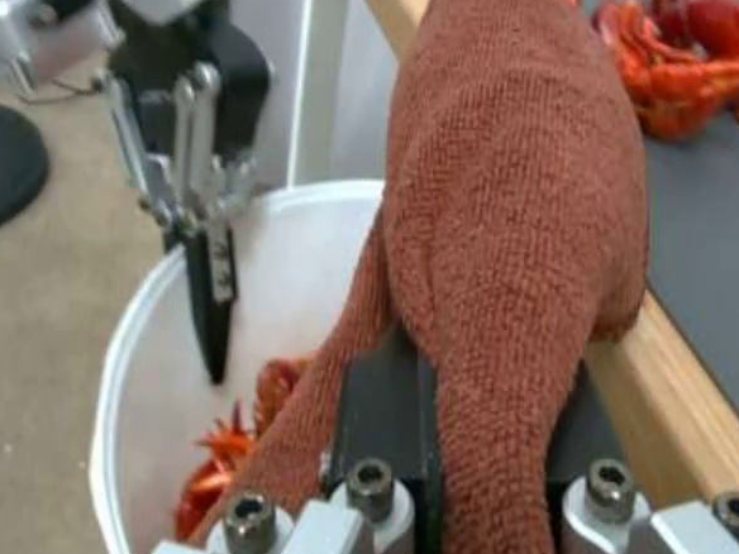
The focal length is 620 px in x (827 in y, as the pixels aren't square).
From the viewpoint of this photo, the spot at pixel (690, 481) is 14.0 centimetres away.
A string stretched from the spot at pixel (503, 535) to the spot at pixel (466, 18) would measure 9.6 centimetres.
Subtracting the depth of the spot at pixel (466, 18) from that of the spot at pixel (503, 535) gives -6.2 centimetres.
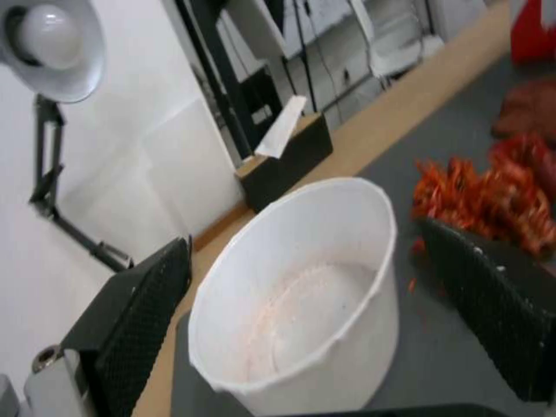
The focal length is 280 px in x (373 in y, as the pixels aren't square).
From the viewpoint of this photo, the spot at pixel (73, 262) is 69.1 centimetres away.
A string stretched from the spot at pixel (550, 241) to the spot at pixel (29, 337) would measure 102.6 centimetres.
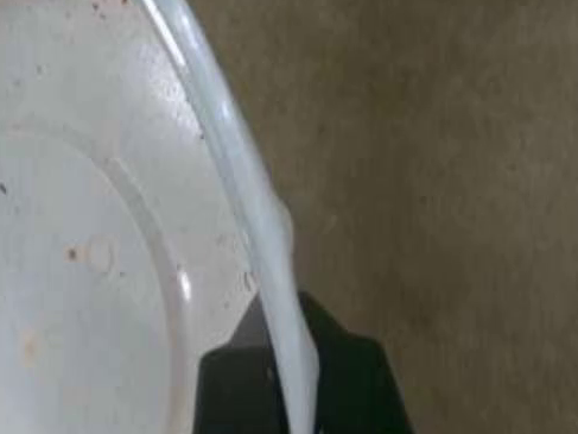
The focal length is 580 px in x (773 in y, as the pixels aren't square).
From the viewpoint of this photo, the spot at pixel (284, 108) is 71.7 centimetres away.
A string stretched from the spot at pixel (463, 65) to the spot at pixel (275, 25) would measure 21.8 centimetres.
